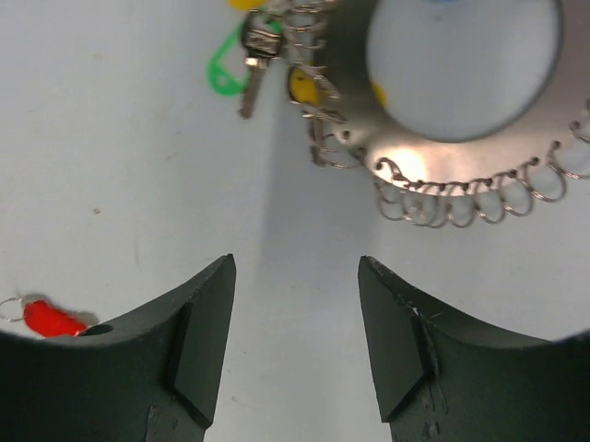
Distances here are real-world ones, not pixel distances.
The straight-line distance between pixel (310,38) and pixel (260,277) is 13.1 cm.
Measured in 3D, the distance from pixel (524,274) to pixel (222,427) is 20.8 cm.
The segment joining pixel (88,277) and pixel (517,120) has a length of 26.0 cm.
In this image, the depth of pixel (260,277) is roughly 21.2 cm.
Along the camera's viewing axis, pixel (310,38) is 17.7 cm out.
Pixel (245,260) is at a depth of 21.1 cm.
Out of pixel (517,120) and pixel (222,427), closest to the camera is pixel (517,120).
